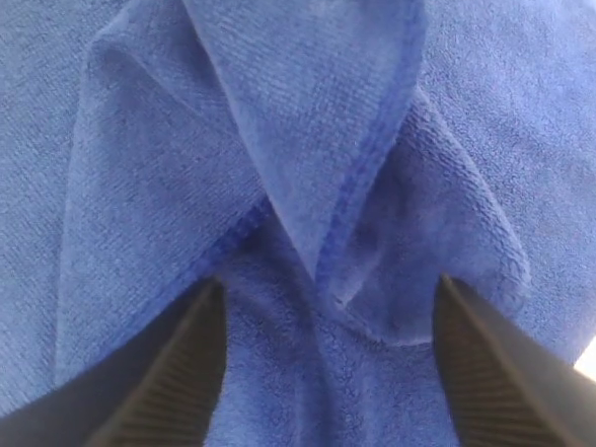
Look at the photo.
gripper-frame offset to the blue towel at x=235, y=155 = 2.7 cm to the left, 2.7 cm up, 4.0 cm forward
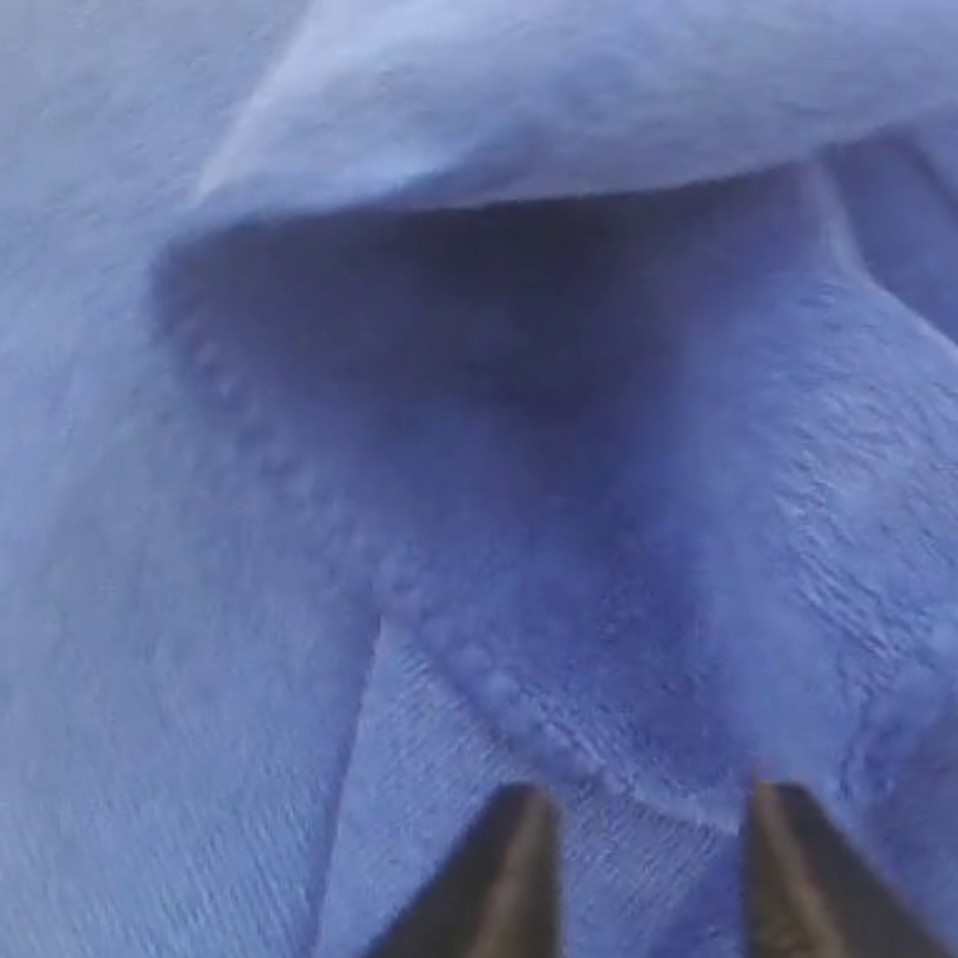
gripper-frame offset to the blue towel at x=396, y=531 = 3.1 cm to the left, 2.1 cm up, 4.0 cm forward
